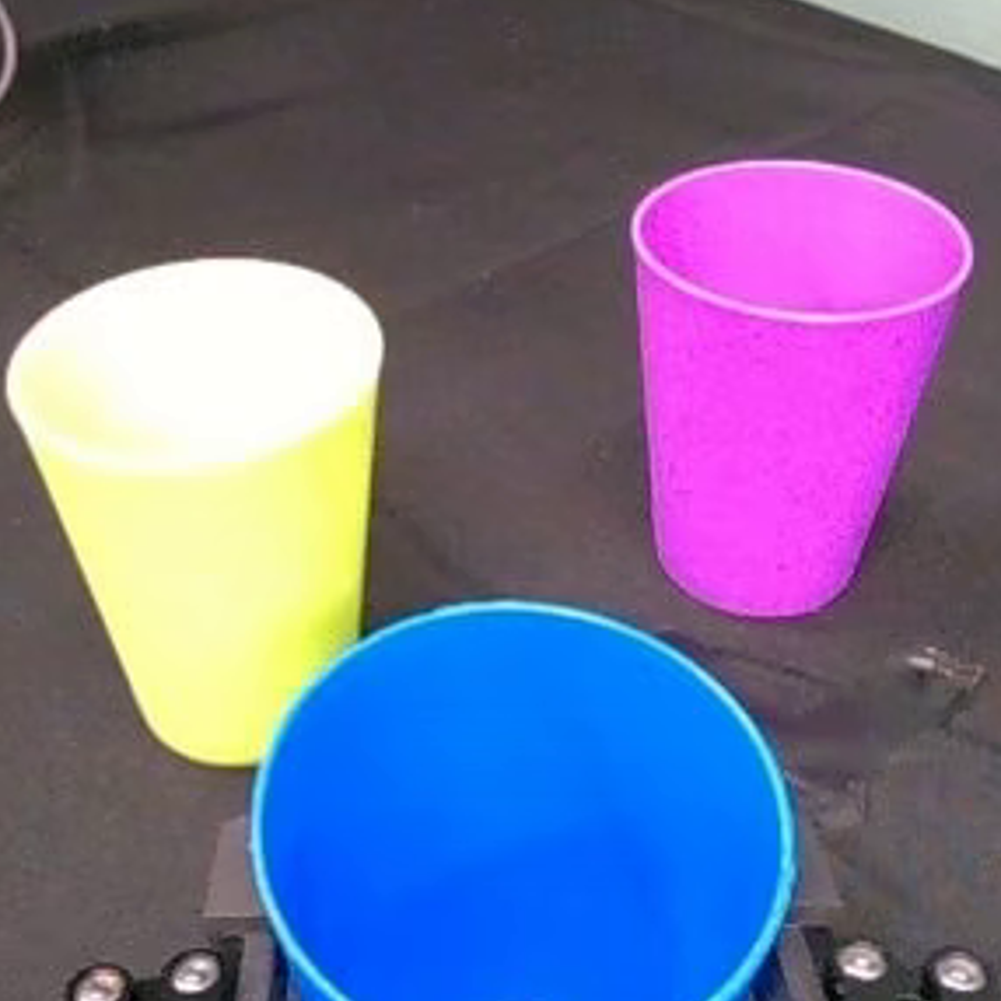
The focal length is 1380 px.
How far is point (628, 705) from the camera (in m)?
0.175
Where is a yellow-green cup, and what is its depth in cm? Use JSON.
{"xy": [190, 397], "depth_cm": 26.3}
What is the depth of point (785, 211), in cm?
29.3
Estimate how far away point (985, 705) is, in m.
0.273
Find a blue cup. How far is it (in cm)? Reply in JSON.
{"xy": [526, 824], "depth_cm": 18.6}
